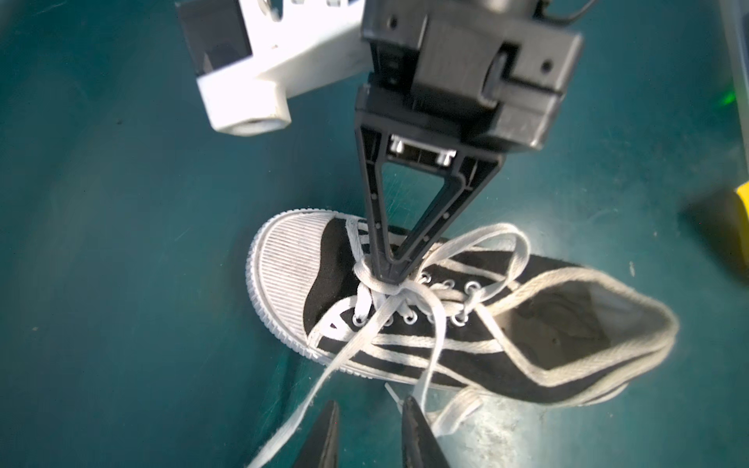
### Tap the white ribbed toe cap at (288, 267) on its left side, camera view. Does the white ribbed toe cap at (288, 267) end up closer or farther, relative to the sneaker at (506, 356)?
closer

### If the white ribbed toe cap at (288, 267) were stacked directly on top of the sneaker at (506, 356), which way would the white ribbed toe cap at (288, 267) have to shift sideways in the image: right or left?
right

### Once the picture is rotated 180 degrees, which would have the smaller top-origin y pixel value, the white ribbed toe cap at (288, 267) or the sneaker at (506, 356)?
the sneaker

